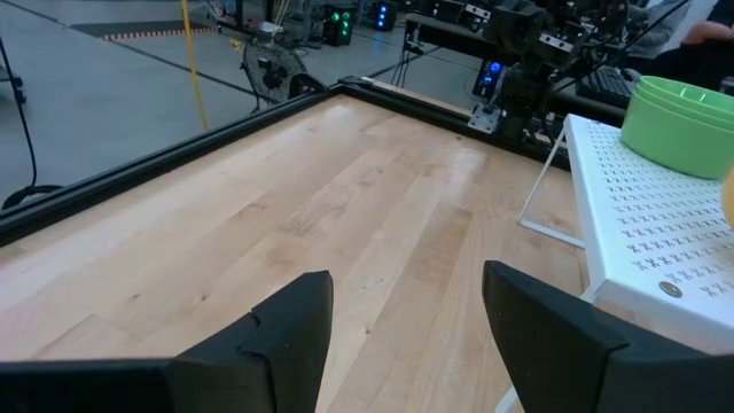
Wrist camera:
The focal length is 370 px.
The green bowl @ (684, 143) is on the left or the right of the end effector?
right
How far does the hand have to reach forward to get level with the green bowl @ (684, 143)?
~235 mm
